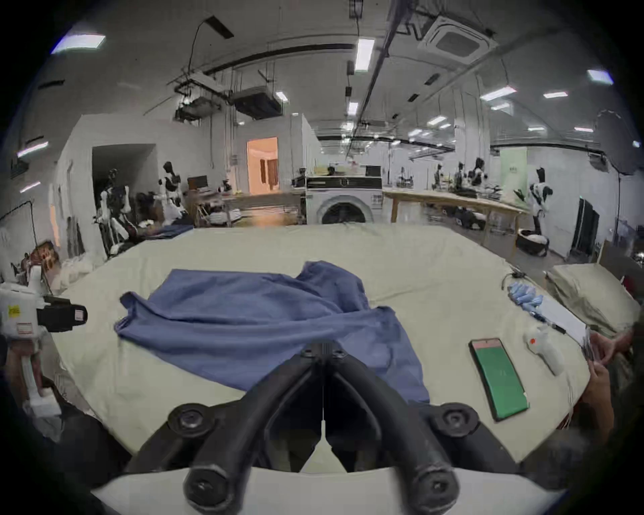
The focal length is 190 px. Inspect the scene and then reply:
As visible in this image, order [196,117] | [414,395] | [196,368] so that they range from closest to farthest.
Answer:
[414,395] → [196,368] → [196,117]

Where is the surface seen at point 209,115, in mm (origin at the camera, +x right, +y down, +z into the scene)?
(-3599, -4560, 4287)

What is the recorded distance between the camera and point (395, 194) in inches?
51.25

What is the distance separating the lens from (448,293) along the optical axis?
15.81 inches

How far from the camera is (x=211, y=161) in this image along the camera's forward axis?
5.04 meters

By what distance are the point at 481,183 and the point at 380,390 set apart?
4.55 meters

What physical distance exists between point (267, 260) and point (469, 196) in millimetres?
2152

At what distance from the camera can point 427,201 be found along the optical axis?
130.5 cm

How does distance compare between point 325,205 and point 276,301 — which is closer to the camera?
point 276,301

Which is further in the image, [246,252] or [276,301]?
[246,252]

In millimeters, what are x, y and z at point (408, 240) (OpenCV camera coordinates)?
(372, -75, 763)

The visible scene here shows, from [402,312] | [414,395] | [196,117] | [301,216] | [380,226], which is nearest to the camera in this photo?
[414,395]

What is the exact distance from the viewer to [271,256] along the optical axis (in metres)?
0.63

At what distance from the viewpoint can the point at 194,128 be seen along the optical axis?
13.682 ft

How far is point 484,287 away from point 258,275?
2.072 ft

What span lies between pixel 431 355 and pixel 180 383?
394 mm

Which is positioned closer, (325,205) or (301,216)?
(325,205)

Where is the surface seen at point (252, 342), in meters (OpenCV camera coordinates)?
(-0.113, 0.137, 0.277)

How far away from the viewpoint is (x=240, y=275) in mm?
481

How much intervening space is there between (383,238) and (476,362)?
61.9 centimetres

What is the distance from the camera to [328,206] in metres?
1.42

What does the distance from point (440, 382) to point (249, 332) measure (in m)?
0.32

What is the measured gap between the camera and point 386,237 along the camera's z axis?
0.80 meters
